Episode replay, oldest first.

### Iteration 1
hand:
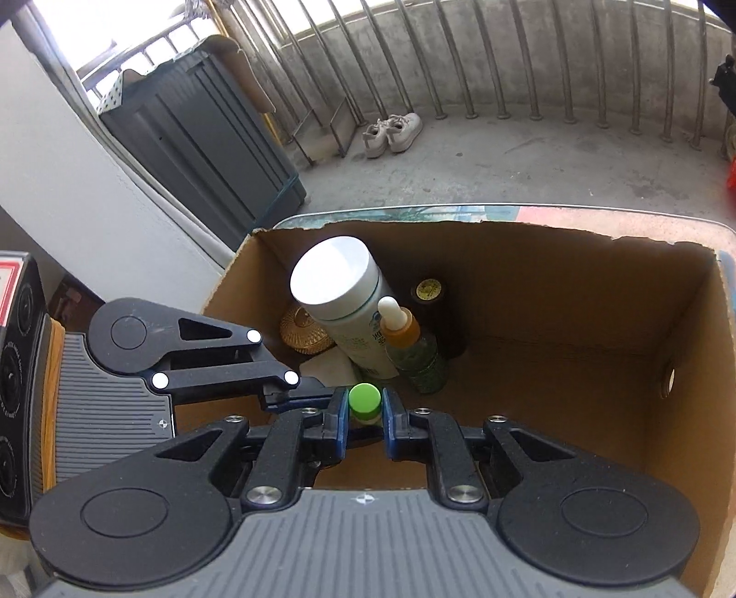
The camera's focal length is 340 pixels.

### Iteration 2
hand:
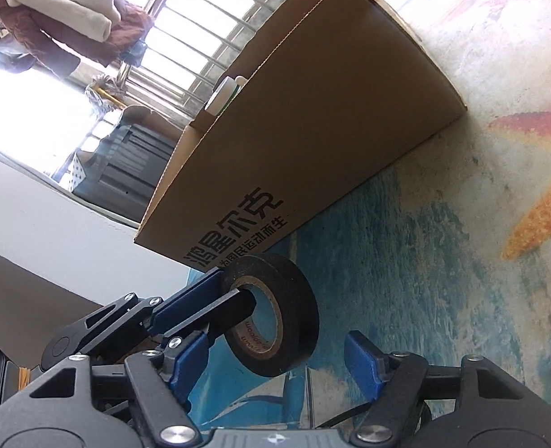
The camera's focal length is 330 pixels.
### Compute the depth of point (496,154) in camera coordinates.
14.6 centimeters

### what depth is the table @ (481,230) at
13.7 centimeters

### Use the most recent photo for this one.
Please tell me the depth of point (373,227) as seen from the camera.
20.3 centimeters

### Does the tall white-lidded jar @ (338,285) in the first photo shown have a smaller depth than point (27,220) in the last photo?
yes

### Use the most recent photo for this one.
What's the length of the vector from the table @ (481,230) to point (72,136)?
200.2 centimeters

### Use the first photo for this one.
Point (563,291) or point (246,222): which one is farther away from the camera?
point (246,222)

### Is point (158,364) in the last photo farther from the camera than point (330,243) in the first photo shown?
no

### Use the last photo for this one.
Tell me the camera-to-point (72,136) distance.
161.3 centimeters

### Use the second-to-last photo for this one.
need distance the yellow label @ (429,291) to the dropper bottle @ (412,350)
3.4 centimeters

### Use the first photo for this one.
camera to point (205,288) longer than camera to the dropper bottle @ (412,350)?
yes

